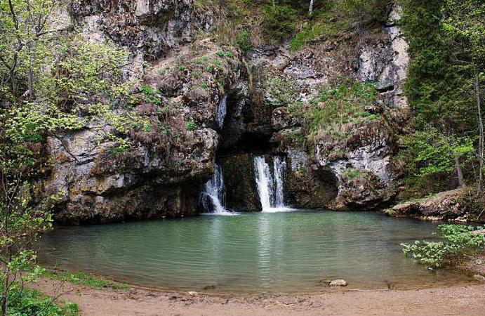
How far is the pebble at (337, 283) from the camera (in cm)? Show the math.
Edges: (329, 283), (347, 284)
Physical size ≈ 40.7 cm
Size in the image = √((347 - 329)² + (284 - 283)²) = 18 px
Focal length ≈ 360 px
Depth = focal length · physical size / size in the image = 360 · 40.7 / 18 = 814.0 cm
